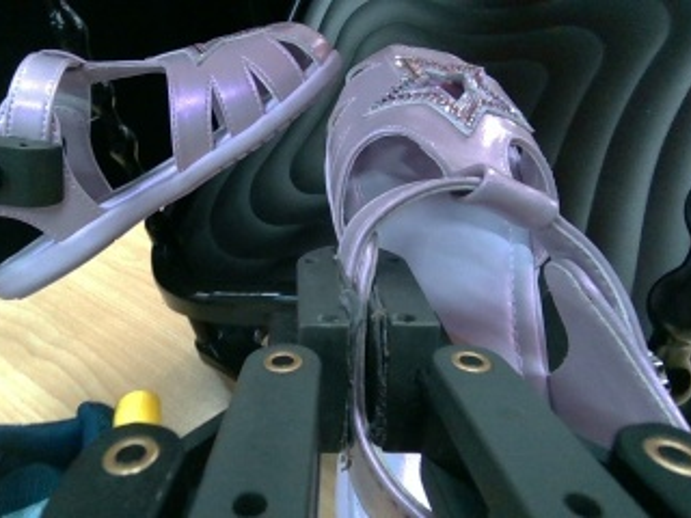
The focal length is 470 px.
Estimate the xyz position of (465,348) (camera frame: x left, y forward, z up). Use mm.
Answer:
(-19, 77, -14)

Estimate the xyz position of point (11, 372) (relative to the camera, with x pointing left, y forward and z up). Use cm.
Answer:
(26.9, 35.5, -9.1)

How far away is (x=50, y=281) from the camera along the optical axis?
18.1 centimetres

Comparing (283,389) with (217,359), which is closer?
(283,389)

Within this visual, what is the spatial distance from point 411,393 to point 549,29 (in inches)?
9.21

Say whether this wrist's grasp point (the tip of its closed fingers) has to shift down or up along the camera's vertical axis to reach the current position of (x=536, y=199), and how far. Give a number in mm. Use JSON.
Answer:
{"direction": "up", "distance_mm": 21}

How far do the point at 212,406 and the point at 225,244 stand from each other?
119 mm

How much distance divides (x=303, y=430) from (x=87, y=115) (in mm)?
184

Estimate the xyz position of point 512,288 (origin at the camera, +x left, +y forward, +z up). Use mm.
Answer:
(-46, 134, -8)

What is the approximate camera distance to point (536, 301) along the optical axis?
0.435 feet

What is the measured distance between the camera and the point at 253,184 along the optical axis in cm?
28.5

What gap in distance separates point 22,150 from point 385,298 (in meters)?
0.14

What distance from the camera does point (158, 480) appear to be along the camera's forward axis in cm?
5.1

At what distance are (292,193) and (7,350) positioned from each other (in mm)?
300

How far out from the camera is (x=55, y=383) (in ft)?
1.12

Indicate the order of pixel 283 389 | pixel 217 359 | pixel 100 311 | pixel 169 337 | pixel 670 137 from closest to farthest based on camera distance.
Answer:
pixel 283 389, pixel 670 137, pixel 217 359, pixel 169 337, pixel 100 311

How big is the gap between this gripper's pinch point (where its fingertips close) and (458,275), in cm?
3.8

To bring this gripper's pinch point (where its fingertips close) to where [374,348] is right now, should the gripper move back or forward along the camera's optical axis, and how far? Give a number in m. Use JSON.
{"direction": "back", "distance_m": 0.028}

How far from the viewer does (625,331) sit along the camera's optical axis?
10.9 cm

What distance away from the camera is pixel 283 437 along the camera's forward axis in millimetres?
57

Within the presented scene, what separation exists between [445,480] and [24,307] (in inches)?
18.26

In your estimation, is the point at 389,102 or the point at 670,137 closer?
the point at 389,102

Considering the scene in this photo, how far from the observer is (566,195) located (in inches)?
8.30

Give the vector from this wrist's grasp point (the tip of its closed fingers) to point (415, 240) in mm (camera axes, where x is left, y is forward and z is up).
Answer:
(-21, 26, 12)

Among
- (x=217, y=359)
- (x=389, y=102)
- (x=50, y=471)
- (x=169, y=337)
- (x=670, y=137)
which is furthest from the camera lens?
(x=169, y=337)

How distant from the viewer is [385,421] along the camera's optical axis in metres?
0.08

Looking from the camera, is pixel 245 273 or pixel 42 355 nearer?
pixel 245 273
